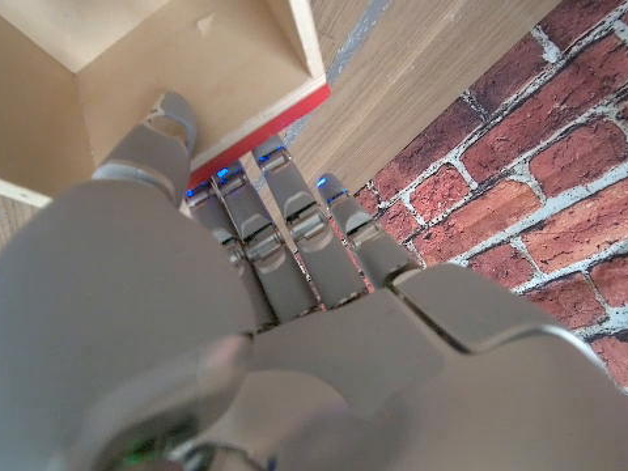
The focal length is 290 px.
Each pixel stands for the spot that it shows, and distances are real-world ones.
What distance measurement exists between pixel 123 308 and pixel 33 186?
95mm

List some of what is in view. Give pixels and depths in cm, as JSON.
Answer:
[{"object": "red lock", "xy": [262, 131], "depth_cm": 12.1}]

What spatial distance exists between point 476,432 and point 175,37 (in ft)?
0.542

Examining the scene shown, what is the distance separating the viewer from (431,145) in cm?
48.9

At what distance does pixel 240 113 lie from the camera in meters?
0.118

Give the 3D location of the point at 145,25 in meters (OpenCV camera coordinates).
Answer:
(-0.080, -0.091, 0.135)

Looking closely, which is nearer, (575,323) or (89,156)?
(89,156)

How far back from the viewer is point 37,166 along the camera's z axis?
0.100m

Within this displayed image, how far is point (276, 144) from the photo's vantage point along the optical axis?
4.96 inches

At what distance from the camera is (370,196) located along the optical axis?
0.572m

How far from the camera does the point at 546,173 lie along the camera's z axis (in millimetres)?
402

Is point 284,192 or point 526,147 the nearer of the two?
point 284,192

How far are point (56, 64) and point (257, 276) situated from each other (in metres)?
0.132

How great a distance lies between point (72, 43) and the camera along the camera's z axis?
0.422ft

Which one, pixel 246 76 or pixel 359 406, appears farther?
pixel 246 76

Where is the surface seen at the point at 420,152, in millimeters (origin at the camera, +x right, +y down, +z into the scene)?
(174, -126, 500)

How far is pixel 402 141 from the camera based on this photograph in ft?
1.600

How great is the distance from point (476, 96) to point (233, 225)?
0.455 meters
